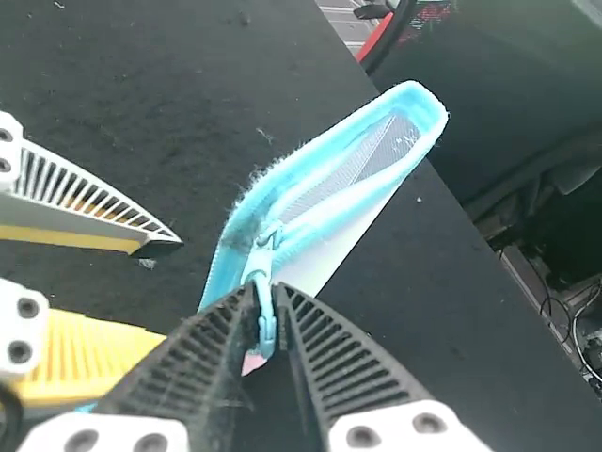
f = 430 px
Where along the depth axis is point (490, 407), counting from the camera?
37.7 centimeters
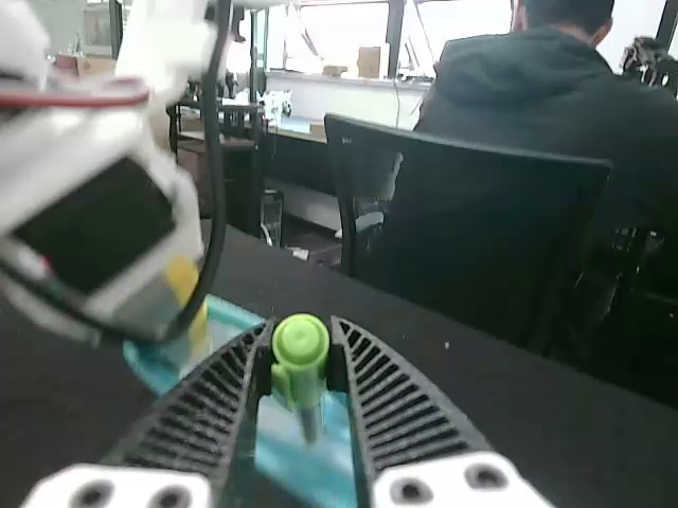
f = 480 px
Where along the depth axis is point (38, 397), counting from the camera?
34.1 centimeters
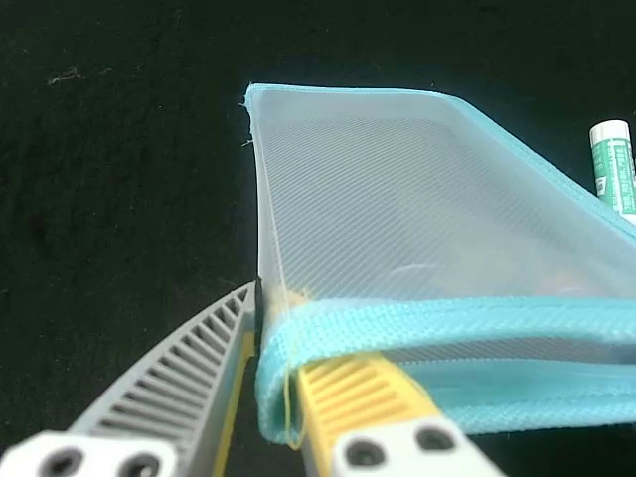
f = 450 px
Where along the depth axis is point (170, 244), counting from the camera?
25.4 centimeters
